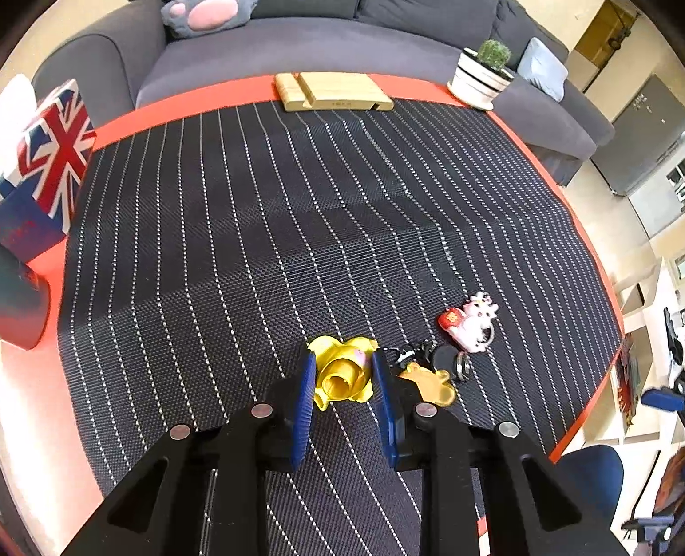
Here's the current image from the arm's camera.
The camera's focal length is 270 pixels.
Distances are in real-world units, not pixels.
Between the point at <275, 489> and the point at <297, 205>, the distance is 0.191 m.
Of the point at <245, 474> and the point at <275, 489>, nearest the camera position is the point at <245, 474>.
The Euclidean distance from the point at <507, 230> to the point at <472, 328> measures 0.133 m.
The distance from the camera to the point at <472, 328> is 0.167 m.
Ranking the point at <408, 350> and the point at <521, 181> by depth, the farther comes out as the point at <521, 181>.
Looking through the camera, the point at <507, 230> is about 0.236 m away.
